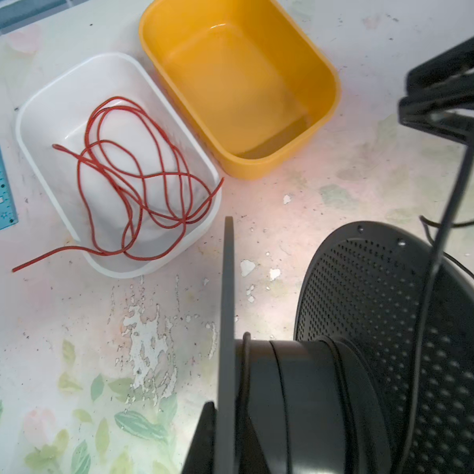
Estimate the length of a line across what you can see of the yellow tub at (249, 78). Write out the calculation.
Actual size ≈ 17.1 cm
Opposite edges: (181, 109), (296, 24)
Size in the image = √((296 − 181)² + (109 − 24)²) = 143 px
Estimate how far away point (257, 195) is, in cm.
35.3
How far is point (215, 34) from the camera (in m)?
0.39
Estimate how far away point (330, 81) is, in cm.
31.0
